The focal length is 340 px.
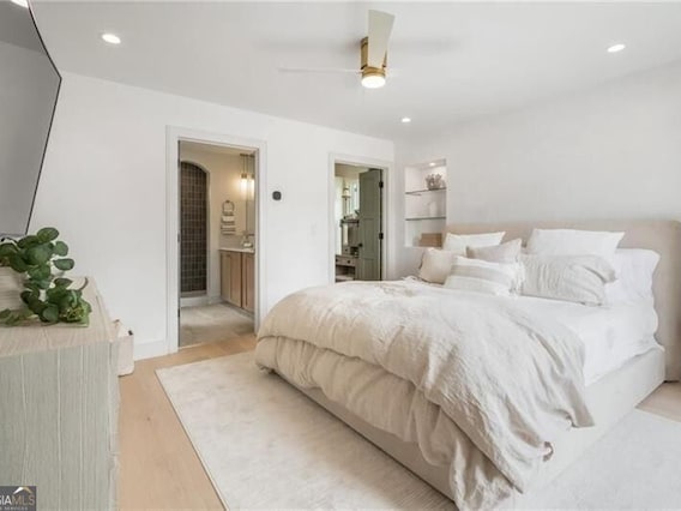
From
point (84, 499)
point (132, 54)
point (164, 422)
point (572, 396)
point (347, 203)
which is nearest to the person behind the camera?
point (84, 499)

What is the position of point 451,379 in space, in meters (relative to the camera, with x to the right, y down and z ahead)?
(0.43, 0.48, 1.33)

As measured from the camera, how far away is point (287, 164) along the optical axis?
4.03 meters

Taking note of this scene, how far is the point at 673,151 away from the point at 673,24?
3.06 feet

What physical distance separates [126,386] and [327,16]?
2.93m

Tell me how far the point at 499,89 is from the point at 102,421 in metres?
3.60

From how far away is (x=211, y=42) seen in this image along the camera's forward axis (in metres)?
2.39

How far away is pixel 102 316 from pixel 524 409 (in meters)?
1.52

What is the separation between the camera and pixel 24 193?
1356 millimetres

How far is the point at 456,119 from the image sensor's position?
398 centimetres

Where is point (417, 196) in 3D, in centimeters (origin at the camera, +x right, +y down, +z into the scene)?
(112, -86, 494)

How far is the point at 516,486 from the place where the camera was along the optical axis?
47.8 inches

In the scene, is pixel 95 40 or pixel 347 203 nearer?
pixel 95 40

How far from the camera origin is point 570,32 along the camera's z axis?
2.23 metres

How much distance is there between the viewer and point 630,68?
2.71m

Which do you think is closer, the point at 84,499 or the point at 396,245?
the point at 84,499

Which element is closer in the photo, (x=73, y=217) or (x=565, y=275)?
(x=565, y=275)

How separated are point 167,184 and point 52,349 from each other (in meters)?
2.90

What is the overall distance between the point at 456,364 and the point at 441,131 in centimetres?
372

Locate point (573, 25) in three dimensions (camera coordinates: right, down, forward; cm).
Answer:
(148, -146, 215)

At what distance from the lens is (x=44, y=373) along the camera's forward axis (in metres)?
0.73

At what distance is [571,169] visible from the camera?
318 centimetres

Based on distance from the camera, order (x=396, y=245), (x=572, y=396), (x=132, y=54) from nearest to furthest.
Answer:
(x=572, y=396) < (x=132, y=54) < (x=396, y=245)
